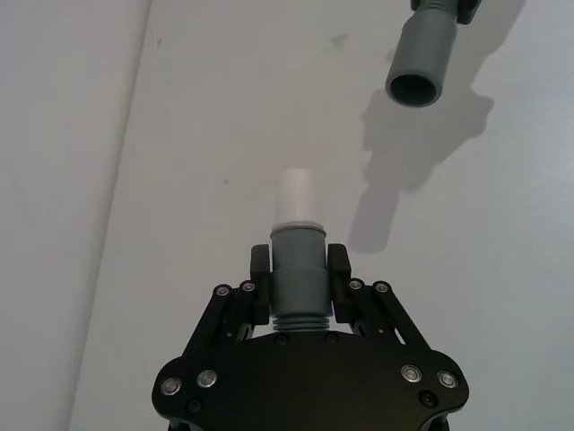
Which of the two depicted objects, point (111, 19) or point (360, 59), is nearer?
point (360, 59)

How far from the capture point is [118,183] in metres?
0.37

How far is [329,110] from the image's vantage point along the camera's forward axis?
1.085ft

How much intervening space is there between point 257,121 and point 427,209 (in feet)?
0.61

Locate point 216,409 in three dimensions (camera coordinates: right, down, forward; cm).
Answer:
(-1.8, 5.0, 9.2)

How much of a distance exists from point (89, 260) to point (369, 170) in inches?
10.82

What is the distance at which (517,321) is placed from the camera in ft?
0.70

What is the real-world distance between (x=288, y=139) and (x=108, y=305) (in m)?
0.22

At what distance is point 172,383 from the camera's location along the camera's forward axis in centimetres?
9.6

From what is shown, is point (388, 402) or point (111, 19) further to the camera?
point (111, 19)

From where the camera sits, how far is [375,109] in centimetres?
31.3

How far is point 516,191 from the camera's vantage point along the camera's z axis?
0.25 m

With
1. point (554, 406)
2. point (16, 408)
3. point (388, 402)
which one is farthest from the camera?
point (16, 408)

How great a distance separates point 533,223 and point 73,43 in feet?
1.69

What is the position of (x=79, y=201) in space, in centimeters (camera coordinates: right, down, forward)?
(-22.2, -1.7, 37.7)

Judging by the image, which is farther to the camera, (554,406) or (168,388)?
(554,406)

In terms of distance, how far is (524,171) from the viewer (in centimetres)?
25.0

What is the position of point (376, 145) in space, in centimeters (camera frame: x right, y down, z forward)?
(7.6, -6.1, 29.9)

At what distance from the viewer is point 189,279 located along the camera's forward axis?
0.30 metres

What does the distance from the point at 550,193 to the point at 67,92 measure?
0.48 meters

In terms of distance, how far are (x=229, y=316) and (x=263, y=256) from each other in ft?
0.11

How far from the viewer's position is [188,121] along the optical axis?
0.38m

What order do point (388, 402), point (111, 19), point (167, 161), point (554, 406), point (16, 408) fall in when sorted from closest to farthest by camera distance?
point (388, 402) < point (554, 406) < point (16, 408) < point (167, 161) < point (111, 19)
